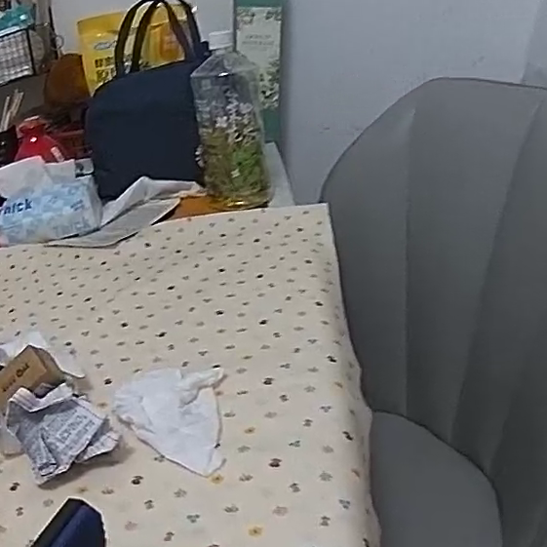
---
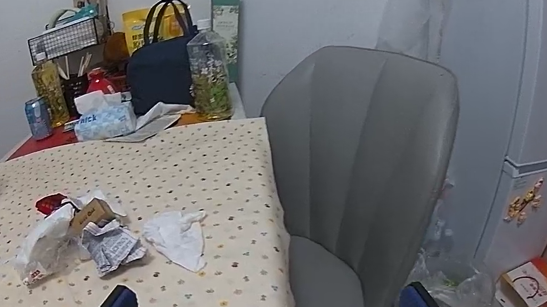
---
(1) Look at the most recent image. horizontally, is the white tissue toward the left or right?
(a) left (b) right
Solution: (a)
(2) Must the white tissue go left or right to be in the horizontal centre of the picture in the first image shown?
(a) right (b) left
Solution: (a)
